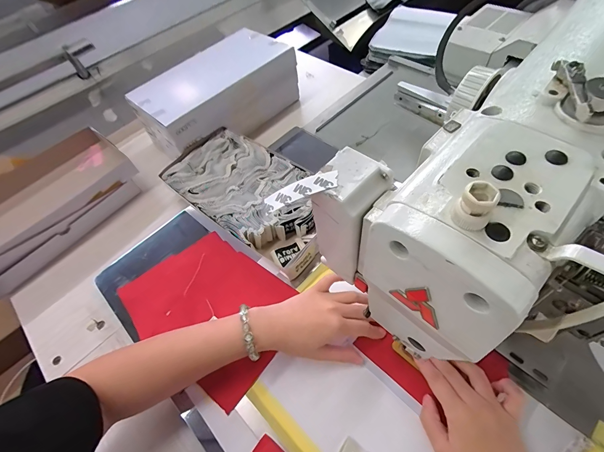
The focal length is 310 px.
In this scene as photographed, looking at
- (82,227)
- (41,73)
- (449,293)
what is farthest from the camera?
(41,73)

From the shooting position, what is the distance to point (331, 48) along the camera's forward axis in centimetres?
179.1

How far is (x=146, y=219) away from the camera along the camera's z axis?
1.858ft

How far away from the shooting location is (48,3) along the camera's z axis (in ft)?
3.983

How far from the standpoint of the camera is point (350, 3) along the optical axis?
4.244ft

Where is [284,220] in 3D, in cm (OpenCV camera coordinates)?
(-2.7, -0.9, 47.2)

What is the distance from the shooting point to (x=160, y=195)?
60.1 centimetres

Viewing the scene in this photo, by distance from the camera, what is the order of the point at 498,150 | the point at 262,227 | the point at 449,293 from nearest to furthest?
the point at 449,293, the point at 498,150, the point at 262,227

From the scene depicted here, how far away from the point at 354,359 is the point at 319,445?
0.095m

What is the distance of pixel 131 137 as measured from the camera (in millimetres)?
711

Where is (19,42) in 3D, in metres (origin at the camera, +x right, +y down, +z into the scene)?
(-1.104, -0.716, 1.219)

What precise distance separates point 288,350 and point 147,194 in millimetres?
431

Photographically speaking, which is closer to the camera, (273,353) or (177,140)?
(273,353)

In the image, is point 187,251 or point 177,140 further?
point 177,140

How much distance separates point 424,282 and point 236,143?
476 mm

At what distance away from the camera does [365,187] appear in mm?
219

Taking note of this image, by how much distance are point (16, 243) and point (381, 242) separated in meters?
0.557

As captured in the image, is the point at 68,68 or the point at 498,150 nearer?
the point at 498,150

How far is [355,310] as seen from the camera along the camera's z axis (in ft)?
1.227

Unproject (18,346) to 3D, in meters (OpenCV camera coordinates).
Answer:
(-0.581, 0.248, 0.640)

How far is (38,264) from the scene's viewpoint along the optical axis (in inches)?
20.17

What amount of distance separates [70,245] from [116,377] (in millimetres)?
339

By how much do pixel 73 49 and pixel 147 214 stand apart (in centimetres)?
67.9
